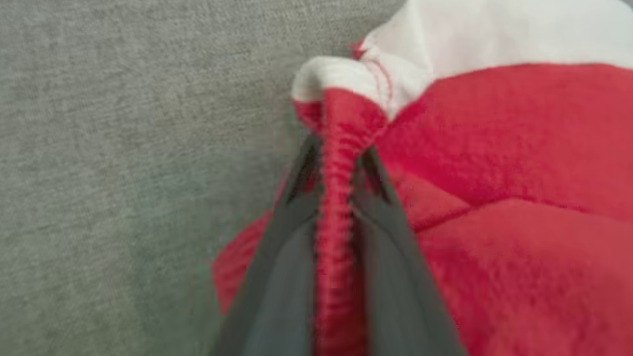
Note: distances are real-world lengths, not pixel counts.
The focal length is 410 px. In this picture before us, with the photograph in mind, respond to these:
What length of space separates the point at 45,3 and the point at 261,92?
56 mm

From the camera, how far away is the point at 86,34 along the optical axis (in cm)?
9.5

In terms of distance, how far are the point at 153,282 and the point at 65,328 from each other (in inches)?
0.79

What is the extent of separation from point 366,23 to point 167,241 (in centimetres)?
8.2

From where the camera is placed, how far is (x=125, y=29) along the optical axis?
9.8 centimetres

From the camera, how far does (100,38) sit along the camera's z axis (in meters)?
0.096

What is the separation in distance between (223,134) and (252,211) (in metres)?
0.021

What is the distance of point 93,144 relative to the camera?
0.096m

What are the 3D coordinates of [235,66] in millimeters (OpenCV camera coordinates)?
(-22, -30, 106)

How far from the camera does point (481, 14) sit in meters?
0.109

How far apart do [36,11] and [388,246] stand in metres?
0.096

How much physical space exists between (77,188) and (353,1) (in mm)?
89

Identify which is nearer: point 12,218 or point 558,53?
point 12,218

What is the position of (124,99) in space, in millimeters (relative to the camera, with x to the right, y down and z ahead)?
(-47, -19, 98)

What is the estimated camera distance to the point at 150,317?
100 millimetres

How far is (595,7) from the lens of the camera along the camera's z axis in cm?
11.3

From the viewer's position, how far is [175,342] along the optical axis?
10.2 cm

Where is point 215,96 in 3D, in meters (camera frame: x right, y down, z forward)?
(-0.026, -0.021, 0.105)

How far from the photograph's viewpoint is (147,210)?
0.326 ft
